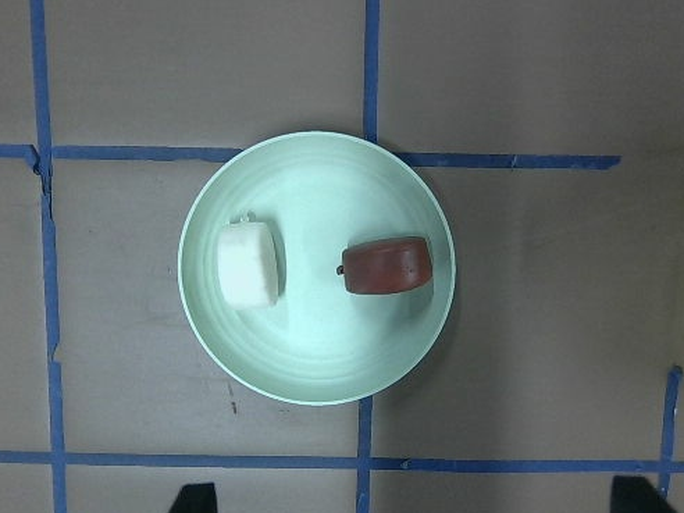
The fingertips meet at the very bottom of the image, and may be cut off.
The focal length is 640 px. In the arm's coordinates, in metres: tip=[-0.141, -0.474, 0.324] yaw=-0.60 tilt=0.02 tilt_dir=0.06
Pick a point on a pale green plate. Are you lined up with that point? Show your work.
Pale green plate: at (330, 192)
Going straight down, the gripper lands at: (371, 301)
Offset right in the image ≈ -0.029 m
Offset up in the image ≈ 0.083 m
Image right, in the arm's axes = (cos(yaw), sin(yaw)) = (cos(-0.60), sin(-0.60)) = (0.825, -0.565)
Image up, in the arm's axes = (-sin(yaw), cos(yaw)) = (0.565, 0.825)
Move = offset right × image right + offset up × image up = -0.029 × (0.825, -0.565) + 0.083 × (0.565, 0.825) = (0.023, 0.085) m
Goal = tip + move = (-0.141, -0.474) + (0.023, 0.085) = (-0.118, -0.389) m
Distance to move = √(0.023² + 0.085²) = 0.088 m
Lined up (within 0.02 m)? 0.088 ≥ 0.02, so no
